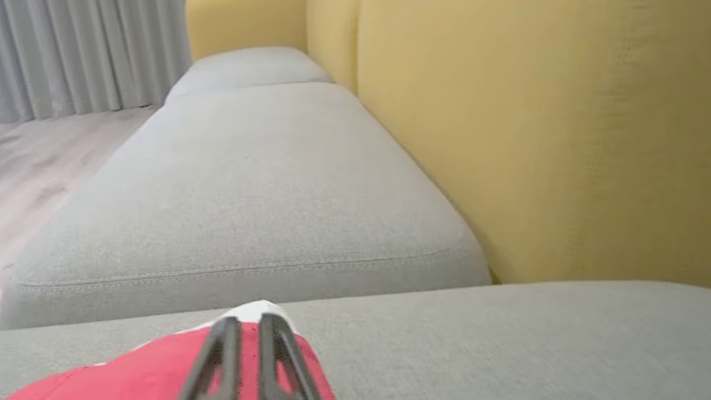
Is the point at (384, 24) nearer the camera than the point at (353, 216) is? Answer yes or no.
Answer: No.
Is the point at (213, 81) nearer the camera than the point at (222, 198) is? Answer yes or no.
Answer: No.
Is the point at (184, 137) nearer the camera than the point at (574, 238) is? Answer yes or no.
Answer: No.
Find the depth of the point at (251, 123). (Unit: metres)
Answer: Around 0.980 m.
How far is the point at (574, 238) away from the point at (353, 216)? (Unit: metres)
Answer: Around 0.216 m.
